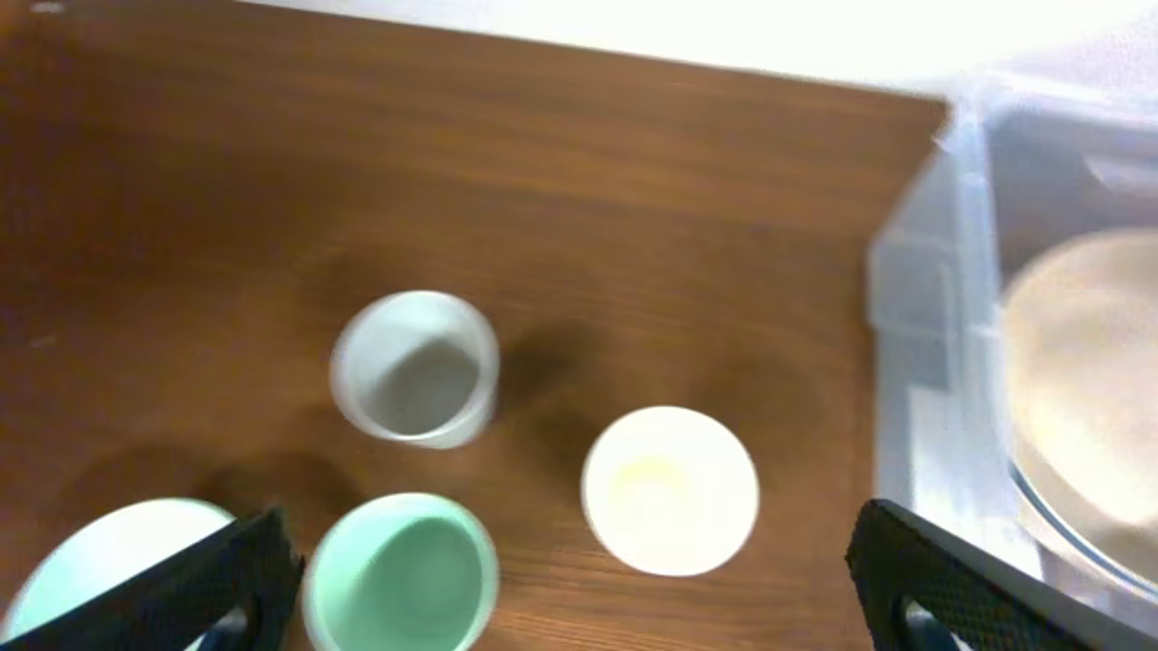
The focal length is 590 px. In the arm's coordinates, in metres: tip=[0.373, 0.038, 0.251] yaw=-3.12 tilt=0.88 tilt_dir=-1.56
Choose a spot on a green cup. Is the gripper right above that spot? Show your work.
Green cup: pixel (400, 594)
Going straight down, the gripper lands at: (569, 573)
Error right in the image ≈ -0.093 m
Error up in the image ≈ -0.012 m
Image right, in the arm's axes = (cos(yaw), sin(yaw)) = (cos(-3.12), sin(-3.12)) = (-1.000, -0.022)
Image up, in the arm's axes = (-sin(yaw), cos(yaw)) = (0.022, -1.000)
Move = error right × image right + error up × image up = -0.093 × (-1.000, -0.022) + (-0.012) × (0.022, -1.000) = (0.093, 0.014) m
New position = tip + move = (0.373, 0.038) + (0.093, 0.014) = (0.466, 0.052) m
Distance to move = √(0.093² + 0.014²) = 0.094 m
Lined up (within 0.02 m)? 0.094 ≥ 0.02, so no
